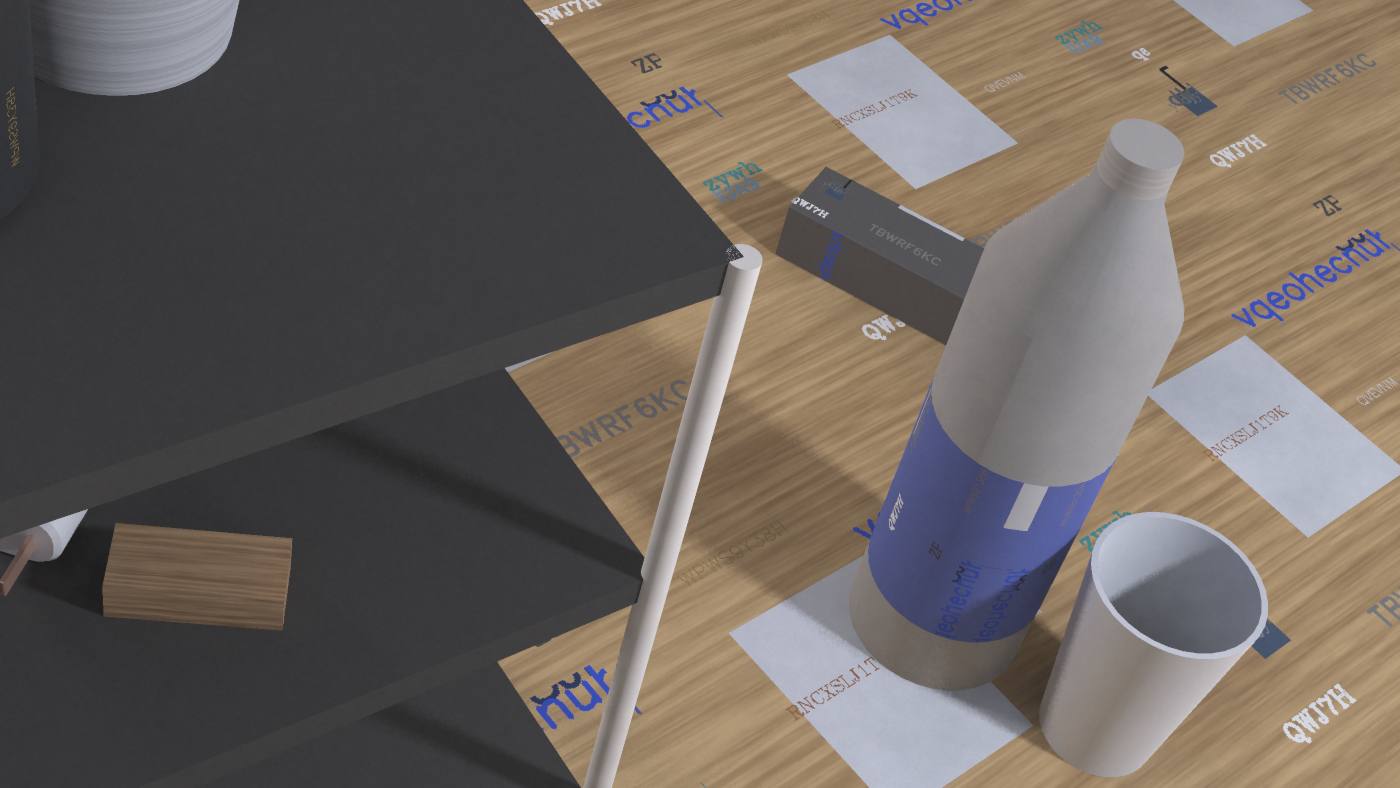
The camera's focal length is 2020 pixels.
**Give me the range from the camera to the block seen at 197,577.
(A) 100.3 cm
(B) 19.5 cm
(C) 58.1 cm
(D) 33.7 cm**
C

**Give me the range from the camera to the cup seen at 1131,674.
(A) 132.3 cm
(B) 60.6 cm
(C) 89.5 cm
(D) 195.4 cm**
C

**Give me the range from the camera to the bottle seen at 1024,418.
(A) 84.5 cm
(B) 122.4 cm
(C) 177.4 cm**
A

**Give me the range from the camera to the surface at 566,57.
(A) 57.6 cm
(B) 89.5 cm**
A

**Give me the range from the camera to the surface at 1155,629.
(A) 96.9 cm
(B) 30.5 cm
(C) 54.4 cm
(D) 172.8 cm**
A

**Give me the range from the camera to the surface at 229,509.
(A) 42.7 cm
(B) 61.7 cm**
B

